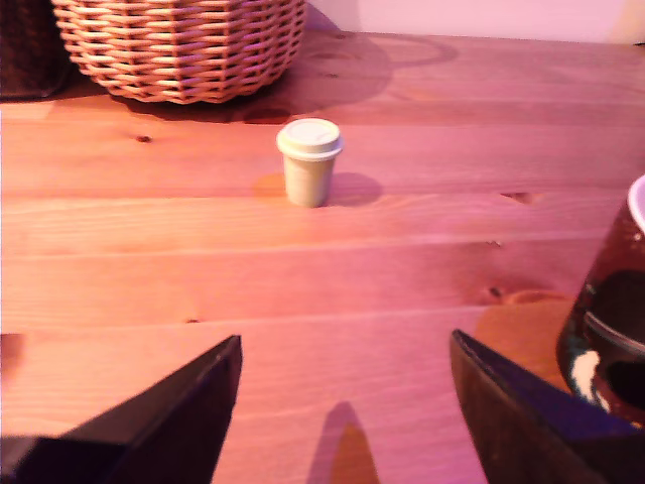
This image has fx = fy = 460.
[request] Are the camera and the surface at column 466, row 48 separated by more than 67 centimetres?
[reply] no
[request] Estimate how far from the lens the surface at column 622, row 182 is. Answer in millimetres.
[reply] 319
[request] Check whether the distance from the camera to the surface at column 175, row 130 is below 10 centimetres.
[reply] no
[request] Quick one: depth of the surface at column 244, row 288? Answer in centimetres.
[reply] 21.8
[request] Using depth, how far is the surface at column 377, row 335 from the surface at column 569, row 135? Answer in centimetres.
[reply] 27.0
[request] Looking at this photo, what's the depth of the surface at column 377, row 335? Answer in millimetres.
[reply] 202
